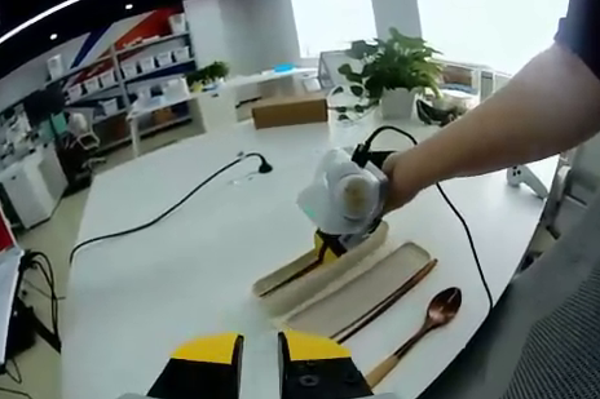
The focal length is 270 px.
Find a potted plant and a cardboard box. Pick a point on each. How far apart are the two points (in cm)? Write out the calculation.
Potted plant: pixel (398, 71), depth ≈ 84.2 cm
Cardboard box: pixel (303, 107), depth ≈ 102.1 cm
Gap in the image plane ≈ 36.5 cm
Depth gap = 102.1 − 84.2 = 17.9 cm
Distance = √(gap in the image plane² + depth gap²) = √(36.5² + 17.9²) = 40.7 cm
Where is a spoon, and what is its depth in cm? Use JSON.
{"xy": [444, 306], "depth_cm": 27.5}
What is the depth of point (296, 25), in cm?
391.9
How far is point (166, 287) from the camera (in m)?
0.41
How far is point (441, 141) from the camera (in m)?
0.24
